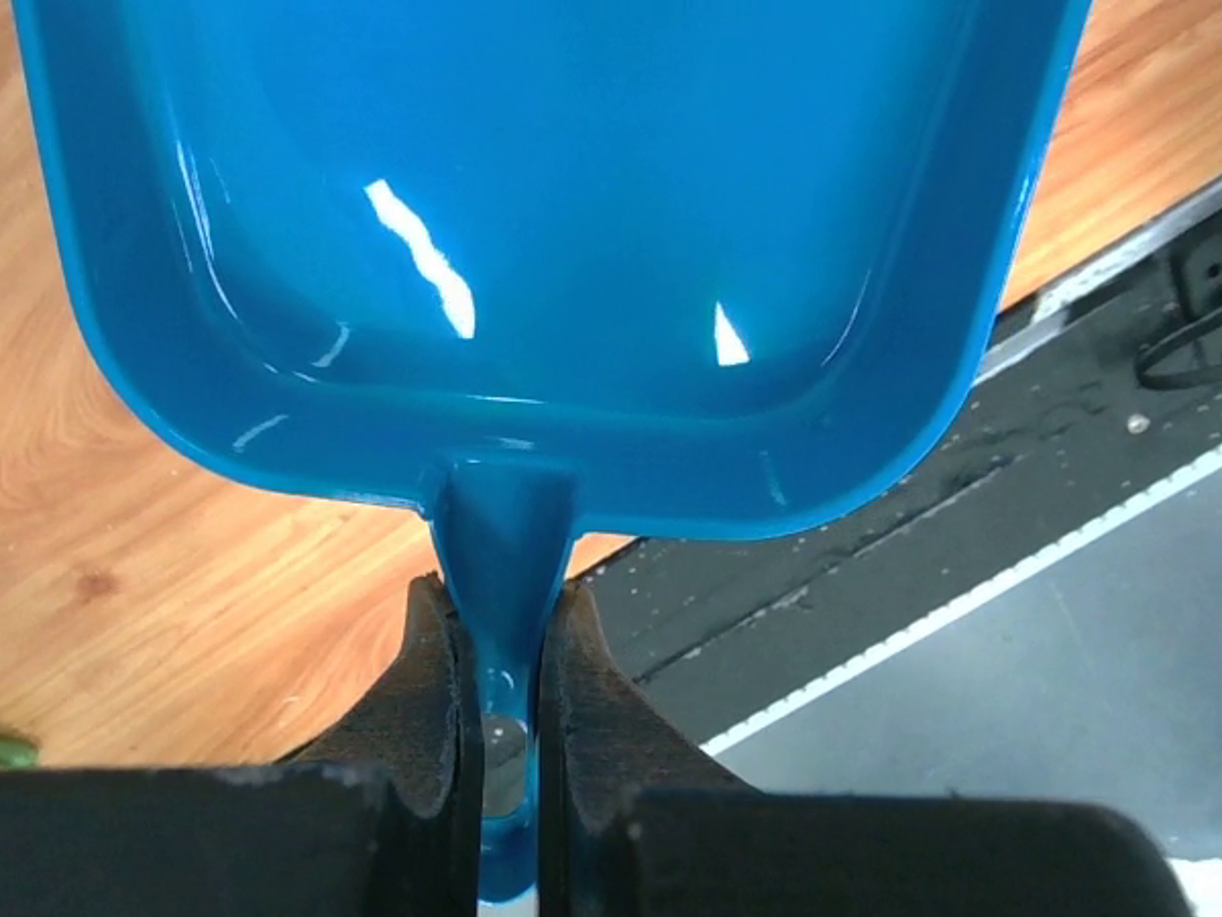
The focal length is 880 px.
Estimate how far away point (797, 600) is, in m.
0.387
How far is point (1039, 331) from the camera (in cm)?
34.5
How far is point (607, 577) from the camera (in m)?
0.374
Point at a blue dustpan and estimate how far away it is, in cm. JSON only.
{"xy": [534, 265], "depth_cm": 12.4}
